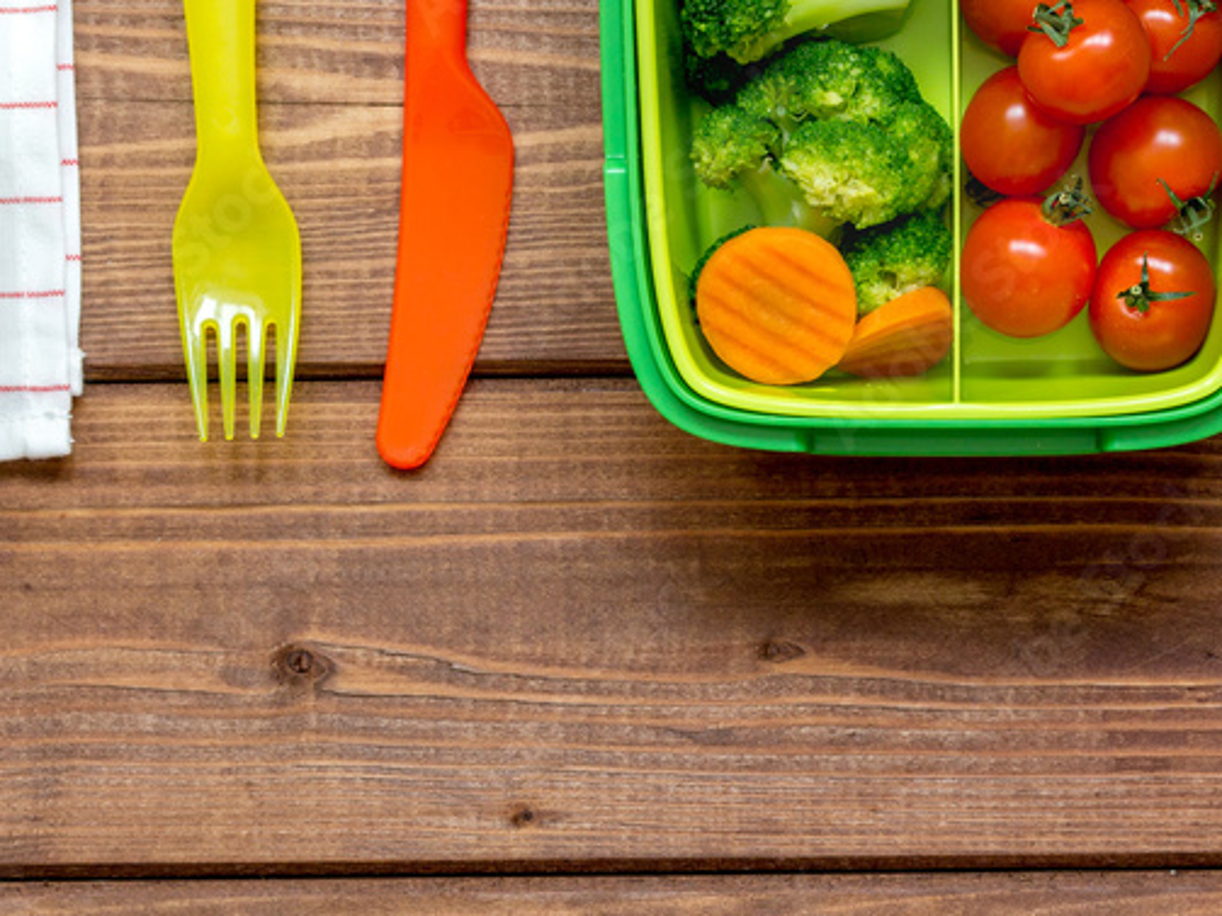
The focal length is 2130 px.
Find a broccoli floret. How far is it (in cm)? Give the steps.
Pixel: (829, 142)
Edge pixels: (693, 137), (951, 144)
Size in the image = √((951 - 693)² + (144 - 137)²) = 258 px
Real size ≈ 5.4 cm
Depth = focal length · real size / size in the image = 2130 · 5.4 / 258 = 44.6 cm
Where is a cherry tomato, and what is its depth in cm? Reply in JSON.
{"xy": [1157, 164], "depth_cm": 45.7}
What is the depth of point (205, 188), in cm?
47.9
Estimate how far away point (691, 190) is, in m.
0.467
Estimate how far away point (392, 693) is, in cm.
49.2
